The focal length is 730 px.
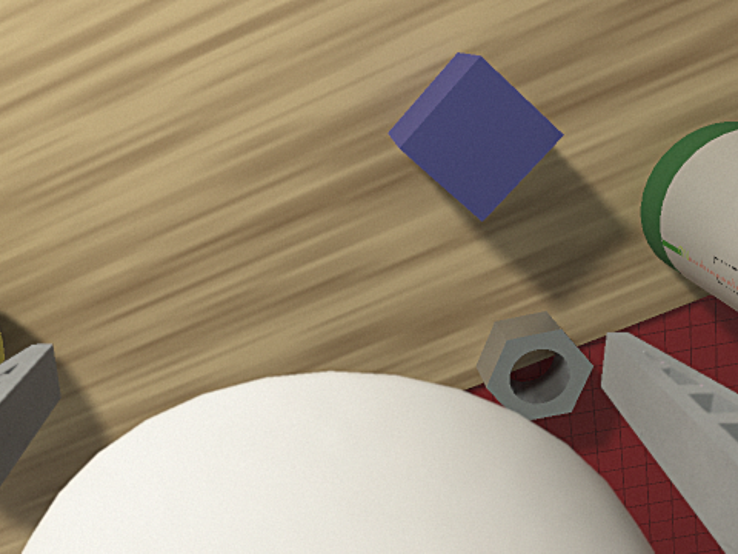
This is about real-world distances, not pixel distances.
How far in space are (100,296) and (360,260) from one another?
92 millimetres

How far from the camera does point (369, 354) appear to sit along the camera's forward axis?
10.39 inches

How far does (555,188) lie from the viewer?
0.818 feet

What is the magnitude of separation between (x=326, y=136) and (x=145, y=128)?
59mm

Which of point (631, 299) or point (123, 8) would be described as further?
point (631, 299)

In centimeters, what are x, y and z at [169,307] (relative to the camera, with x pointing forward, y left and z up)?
(25.2, 7.0, -1.1)

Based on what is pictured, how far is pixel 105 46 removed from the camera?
22.3 centimetres

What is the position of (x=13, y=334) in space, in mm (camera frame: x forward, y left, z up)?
(251, 127, -21)

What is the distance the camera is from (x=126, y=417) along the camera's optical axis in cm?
26.5

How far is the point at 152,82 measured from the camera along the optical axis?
0.748 feet

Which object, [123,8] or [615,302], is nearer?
[123,8]

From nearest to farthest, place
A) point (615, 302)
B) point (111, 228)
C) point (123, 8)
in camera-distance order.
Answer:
point (123, 8), point (111, 228), point (615, 302)

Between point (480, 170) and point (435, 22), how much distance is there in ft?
0.17

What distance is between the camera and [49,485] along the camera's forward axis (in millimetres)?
272

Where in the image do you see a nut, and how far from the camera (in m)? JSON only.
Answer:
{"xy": [540, 390], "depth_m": 0.264}

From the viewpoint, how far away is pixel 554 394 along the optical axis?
0.26 m

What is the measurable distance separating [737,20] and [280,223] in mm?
159

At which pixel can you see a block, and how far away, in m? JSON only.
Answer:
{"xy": [474, 134], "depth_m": 0.208}

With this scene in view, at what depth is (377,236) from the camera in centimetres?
25.0
